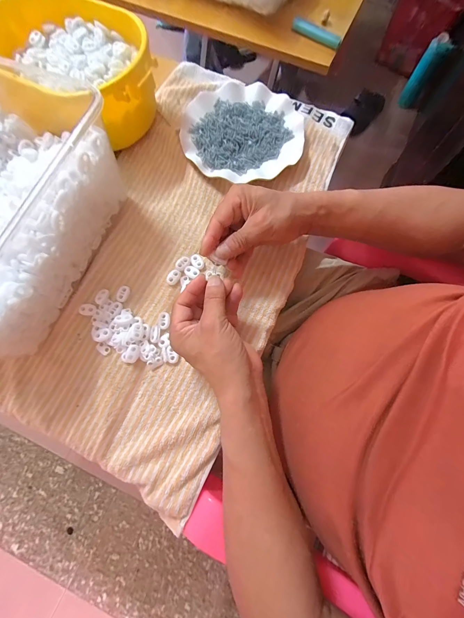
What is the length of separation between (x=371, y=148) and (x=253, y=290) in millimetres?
1073

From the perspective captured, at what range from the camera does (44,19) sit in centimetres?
38.2

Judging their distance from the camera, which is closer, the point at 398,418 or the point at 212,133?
the point at 398,418

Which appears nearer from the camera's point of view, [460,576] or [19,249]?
[460,576]

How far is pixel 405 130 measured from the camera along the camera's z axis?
1018mm

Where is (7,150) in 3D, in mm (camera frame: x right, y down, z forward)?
(-282, -199, 333)

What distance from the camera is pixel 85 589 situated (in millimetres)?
674

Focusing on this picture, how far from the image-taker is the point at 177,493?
0.29 m

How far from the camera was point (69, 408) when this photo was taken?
0.32m

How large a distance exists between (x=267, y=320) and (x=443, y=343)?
181 millimetres

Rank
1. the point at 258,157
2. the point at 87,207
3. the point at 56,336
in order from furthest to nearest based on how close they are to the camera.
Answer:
the point at 258,157
the point at 56,336
the point at 87,207

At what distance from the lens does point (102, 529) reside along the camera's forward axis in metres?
0.71

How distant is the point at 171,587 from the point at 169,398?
27.79 inches

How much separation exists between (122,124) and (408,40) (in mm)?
1342

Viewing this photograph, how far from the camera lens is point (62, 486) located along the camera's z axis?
74.9cm

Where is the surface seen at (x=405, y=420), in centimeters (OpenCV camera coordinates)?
(14.1, 9.0, 21.5)

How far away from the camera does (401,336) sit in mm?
248

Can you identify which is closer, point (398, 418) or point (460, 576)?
point (460, 576)

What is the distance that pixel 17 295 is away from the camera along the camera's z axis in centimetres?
26.2

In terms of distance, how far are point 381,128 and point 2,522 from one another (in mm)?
1803

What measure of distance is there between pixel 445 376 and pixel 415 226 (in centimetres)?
19.6

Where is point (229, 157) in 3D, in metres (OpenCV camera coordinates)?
(-0.004, -0.226, 0.395)

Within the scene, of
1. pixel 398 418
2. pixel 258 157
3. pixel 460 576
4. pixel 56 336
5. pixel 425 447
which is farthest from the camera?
pixel 258 157
